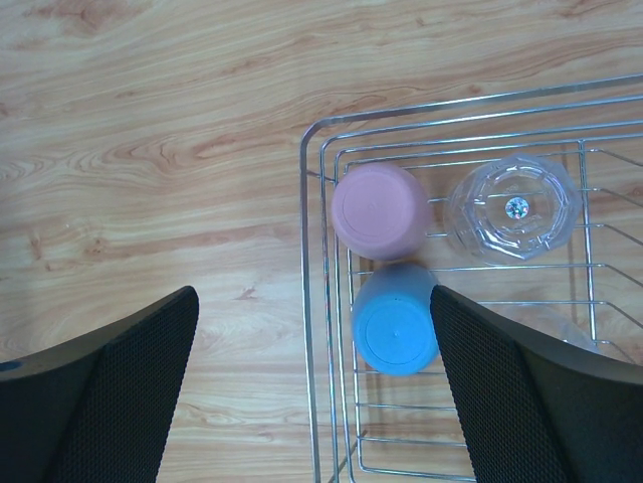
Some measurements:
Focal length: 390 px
Along the tool axis, the pink cup at (380, 211) sits beyond the tool tip by 86 millimeters.
The left/right gap between the gripper fingers and the pink cup at (380, 211) measures 40 millimeters right.
From the fingertips, the nearer of the blue cup at (394, 332) and the dish rack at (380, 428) is the blue cup.
